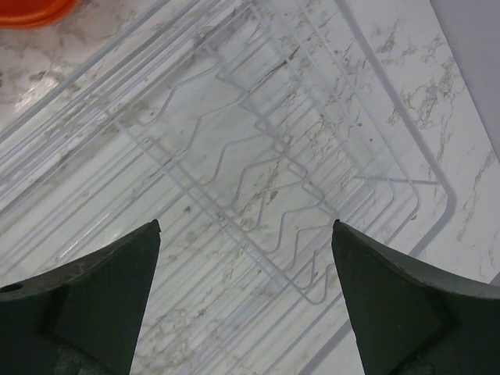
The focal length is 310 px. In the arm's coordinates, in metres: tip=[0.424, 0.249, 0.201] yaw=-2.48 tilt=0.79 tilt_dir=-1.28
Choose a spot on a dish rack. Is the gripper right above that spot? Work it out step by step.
Dish rack: at (245, 124)
Spot straight below the gripper: (185, 184)
Offset right in the image: about 0.068 m
Offset up in the image: about 0.063 m
Image right, in the arm's axes = (cos(yaw), sin(yaw)) = (cos(-2.48), sin(-2.48)) = (-0.789, -0.614)
Image up, in the arm's axes = (-sin(yaw), cos(yaw)) = (0.614, -0.789)
Move = offset right * image right + offset up * image up = 0.068 * (-0.789, -0.614) + 0.063 * (0.614, -0.789) = (-0.015, -0.091) m
Goal = tip + move = (0.424, 0.249) + (-0.015, -0.091) = (0.409, 0.158) m
Length of the move = sqrt((-0.015)^2 + (-0.091)^2) = 0.092 m
Lined up (within 0.02 m)? 0.092 >= 0.02, so no
